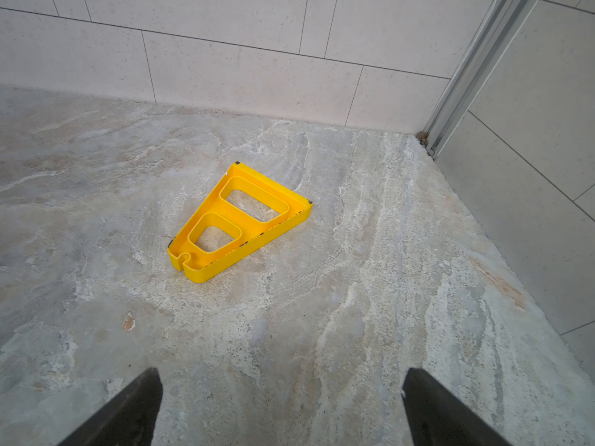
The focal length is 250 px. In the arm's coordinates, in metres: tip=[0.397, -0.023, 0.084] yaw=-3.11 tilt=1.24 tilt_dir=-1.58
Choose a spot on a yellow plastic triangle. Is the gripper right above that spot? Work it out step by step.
Yellow plastic triangle: pixel (252, 233)
Going straight down, the gripper lands at: (267, 422)
Error right in the image: about -0.022 m
Error up in the image: about 0.131 m
Image right, in the arm's axes = (cos(yaw), sin(yaw)) = (cos(-3.11), sin(-3.11)) = (-1.000, -0.032)
Image up, in the arm's axes = (-sin(yaw), cos(yaw)) = (0.032, -1.000)
Move = error right * image right + error up * image up = -0.022 * (-1.000, -0.032) + 0.131 * (0.032, -1.000) = (0.026, -0.130) m
Goal = tip + move = (0.397, -0.023) + (0.026, -0.130) = (0.423, -0.153) m
Length of the move = sqrt(0.026^2 + (-0.130)^2) = 0.133 m
Lined up (within 0.02 m)? 0.133 >= 0.02, so no
